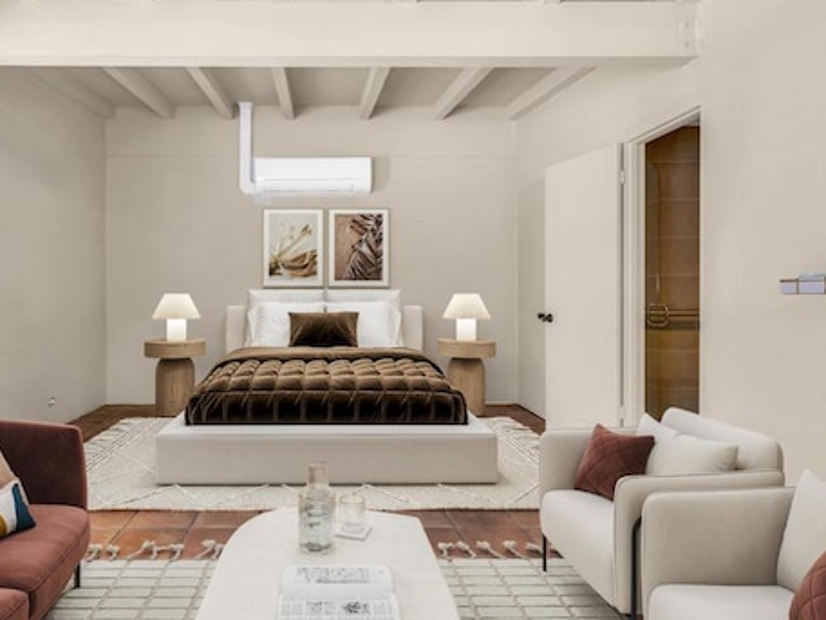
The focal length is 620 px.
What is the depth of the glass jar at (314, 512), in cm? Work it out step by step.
Edge pixels: (316, 463), (316, 552)
Actual span ~ 27.3 cm
Span in the image = 552 - 463 = 89 px
Distance = focal length * actual span / span in the image = 620 * 27.3 / 89 = 190.2 cm
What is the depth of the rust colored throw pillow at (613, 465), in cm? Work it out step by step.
Edge pixels: (625, 433), (605, 498)
Actual span ~ 25.8 cm
Span in the image = sqrt((625 - 605)**2 + (498 - 433)**2) = 68 px
Distance = focal length * actual span / span in the image = 620 * 25.8 / 68 = 235.2 cm
